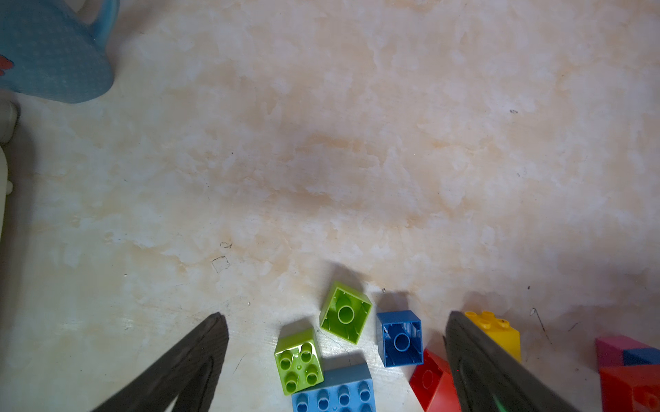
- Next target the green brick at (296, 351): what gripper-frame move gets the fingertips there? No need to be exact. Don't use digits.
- Left twenty-eight millimetres, then down ninety millimetres, then forward forty-six millimetres.
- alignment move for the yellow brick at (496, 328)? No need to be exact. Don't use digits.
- Right one hundred thirty millimetres, then down eighty-two millimetres.
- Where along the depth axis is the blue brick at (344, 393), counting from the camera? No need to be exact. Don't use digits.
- One hundred seventy-four millimetres.
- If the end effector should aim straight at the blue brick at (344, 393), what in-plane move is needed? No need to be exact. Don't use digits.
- Right nine millimetres, then down one hundred fourteen millimetres.
